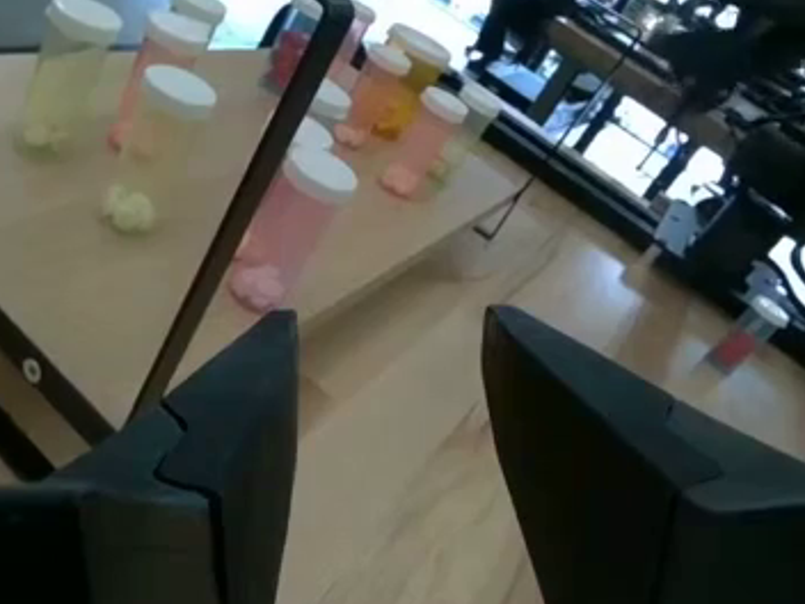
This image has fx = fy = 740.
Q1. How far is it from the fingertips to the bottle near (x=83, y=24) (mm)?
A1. 219 mm

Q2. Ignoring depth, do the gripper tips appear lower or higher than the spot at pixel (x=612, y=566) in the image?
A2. higher

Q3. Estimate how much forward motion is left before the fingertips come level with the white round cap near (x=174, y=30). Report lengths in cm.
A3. 21.9 cm

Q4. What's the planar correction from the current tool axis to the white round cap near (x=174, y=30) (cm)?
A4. left 7.3 cm and up 2.2 cm

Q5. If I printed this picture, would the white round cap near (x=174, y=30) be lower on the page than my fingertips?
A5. no

